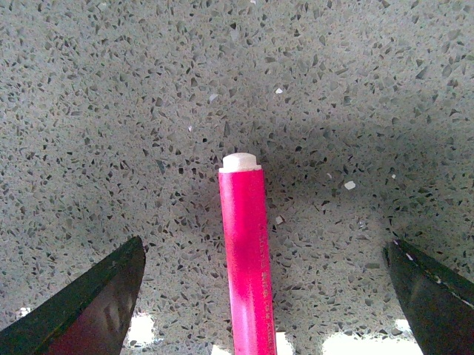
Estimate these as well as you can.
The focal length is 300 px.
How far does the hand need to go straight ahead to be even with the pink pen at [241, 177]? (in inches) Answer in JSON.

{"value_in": 0.5}

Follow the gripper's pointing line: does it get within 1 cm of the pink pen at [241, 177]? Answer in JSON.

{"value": false}

